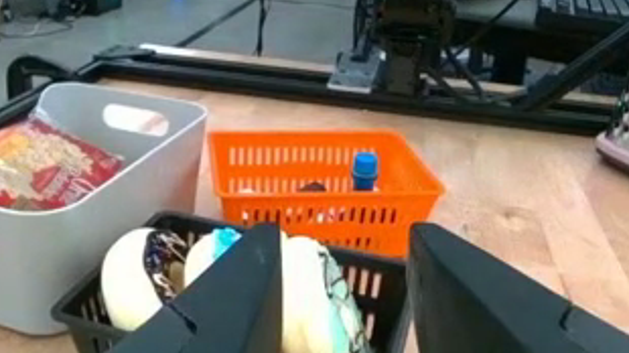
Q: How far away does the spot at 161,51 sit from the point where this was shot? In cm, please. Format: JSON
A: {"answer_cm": 86.6}
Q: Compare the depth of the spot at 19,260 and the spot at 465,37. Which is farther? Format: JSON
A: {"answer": "spot at 465,37"}
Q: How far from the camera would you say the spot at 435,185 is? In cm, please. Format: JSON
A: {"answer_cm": 44.7}
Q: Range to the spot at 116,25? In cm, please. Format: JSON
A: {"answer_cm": 437.5}
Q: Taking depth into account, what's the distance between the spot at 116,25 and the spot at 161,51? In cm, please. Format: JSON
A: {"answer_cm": 379.4}
